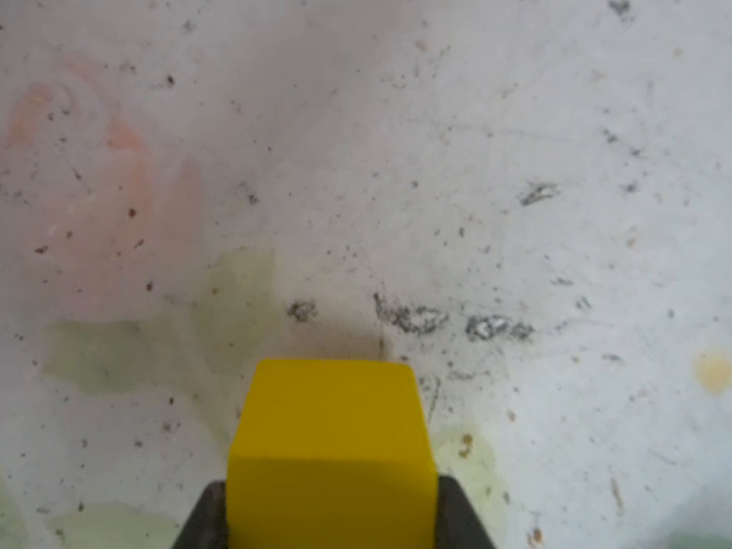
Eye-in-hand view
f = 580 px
### What distance is the yellow cube at pixel (x=331, y=548) from the camera at?
about 88 mm

### Say how far the spot at pixel (x=355, y=183) is from the yellow cube at pixel (x=331, y=548).
about 58 mm

### Depth reading at the spot at pixel (x=654, y=268)?
about 117 mm

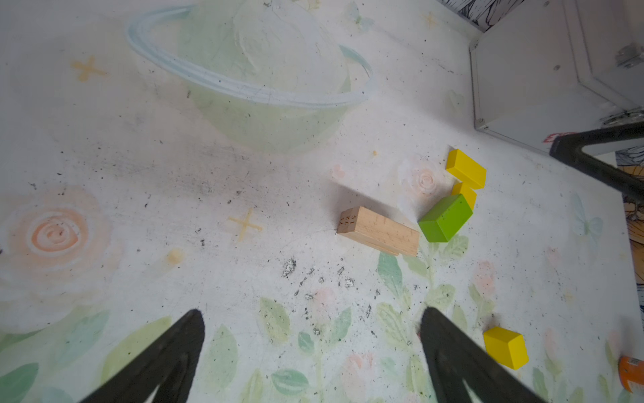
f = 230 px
### What distance is the spot at pixel (x=418, y=16) from the camera at?
about 371 mm

### Say how far the spot at pixel (x=418, y=16) is from the green bar at pixel (x=446, y=217).
about 314 mm

### Depth reading at the green bar at pixel (x=446, y=217)?
about 275 mm

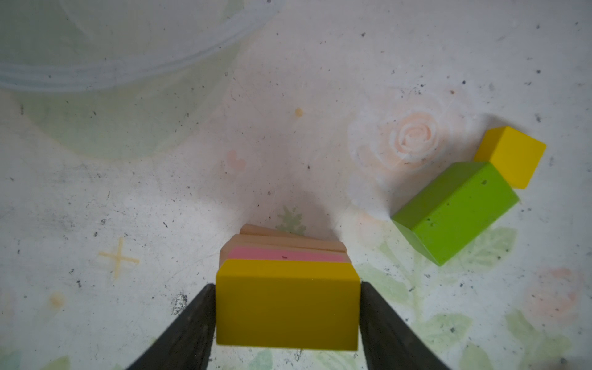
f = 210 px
### What distance is the spot at pixel (x=251, y=208) from the camera at?
about 160 mm

### Say how far the spot at pixel (x=447, y=141) is from the spot at pixel (x=495, y=21).
about 84 mm

### Depth reading at the yellow slab at pixel (x=287, y=301)?
about 86 mm

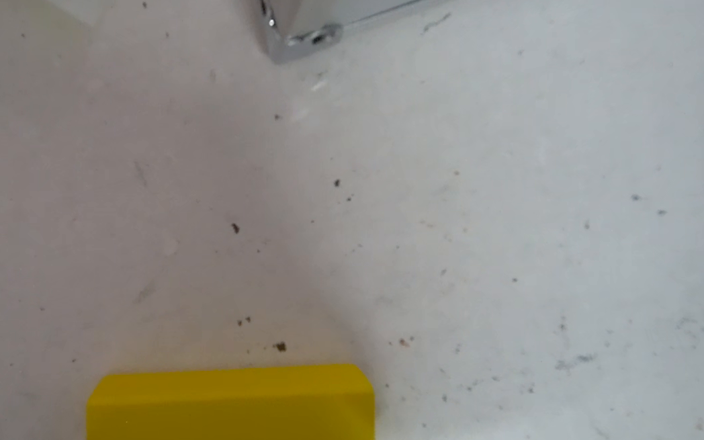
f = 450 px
### What distance is the spot at pixel (x=74, y=234) from the camera at?
about 93 mm

### Say how far the spot at pixel (x=629, y=353) is from the spot at pixel (x=495, y=384).
about 36 mm

### Depth reading at the spot at pixel (x=519, y=264)?
about 124 mm

